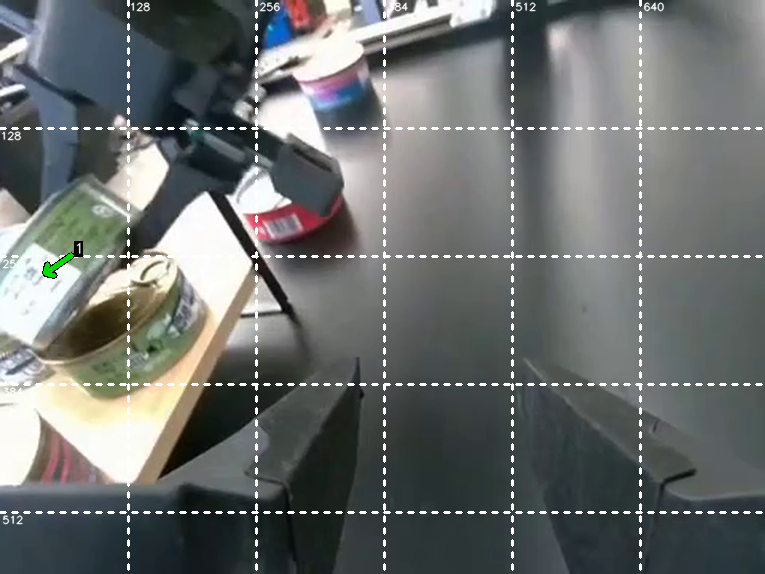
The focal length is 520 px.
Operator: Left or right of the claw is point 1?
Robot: I'm going with left.
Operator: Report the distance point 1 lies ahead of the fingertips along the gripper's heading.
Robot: Looks like 121 mm.
